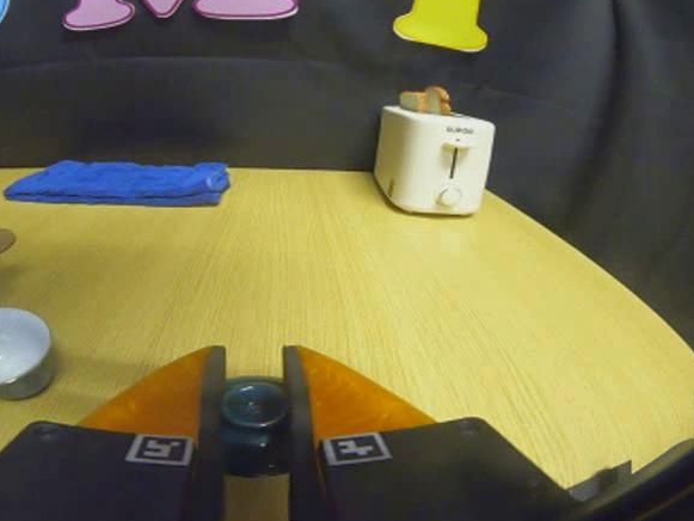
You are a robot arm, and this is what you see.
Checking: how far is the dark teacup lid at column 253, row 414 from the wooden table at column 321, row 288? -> About 26.0 cm
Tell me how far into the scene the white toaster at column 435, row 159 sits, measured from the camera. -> About 51.3 cm
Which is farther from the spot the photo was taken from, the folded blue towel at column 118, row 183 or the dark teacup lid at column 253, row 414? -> The folded blue towel
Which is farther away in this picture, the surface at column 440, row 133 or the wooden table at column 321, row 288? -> The surface at column 440, row 133
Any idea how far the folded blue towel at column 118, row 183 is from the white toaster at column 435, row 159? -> About 49.2 cm
